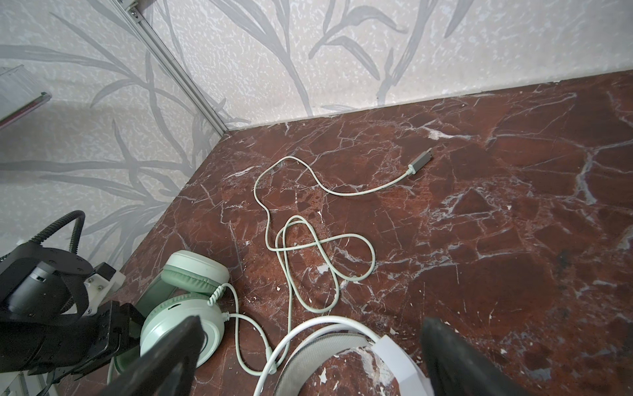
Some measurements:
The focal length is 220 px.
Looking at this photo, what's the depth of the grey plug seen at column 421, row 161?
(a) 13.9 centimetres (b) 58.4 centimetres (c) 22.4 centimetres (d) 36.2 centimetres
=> d
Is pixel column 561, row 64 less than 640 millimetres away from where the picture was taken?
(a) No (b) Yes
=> b
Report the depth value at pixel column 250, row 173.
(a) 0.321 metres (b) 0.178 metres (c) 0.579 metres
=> c
